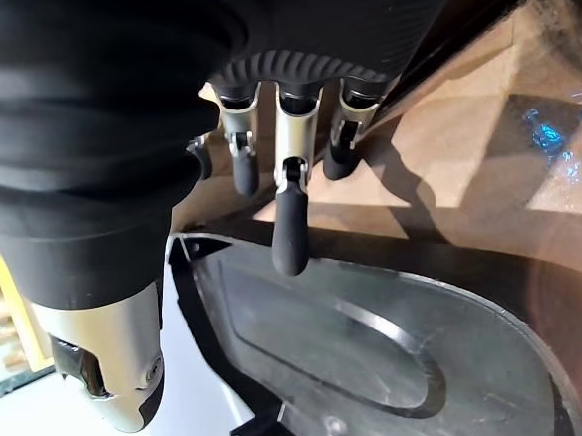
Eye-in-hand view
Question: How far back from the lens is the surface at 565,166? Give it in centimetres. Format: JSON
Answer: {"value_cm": 10.1}

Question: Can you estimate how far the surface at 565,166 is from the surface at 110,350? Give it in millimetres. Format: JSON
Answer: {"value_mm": 140}

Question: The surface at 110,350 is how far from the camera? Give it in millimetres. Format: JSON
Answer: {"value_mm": 75}

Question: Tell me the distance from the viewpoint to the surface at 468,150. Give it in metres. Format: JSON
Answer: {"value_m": 0.120}

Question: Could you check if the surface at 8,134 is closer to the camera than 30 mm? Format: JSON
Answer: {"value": false}

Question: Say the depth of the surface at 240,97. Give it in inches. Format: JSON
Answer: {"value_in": 4.9}

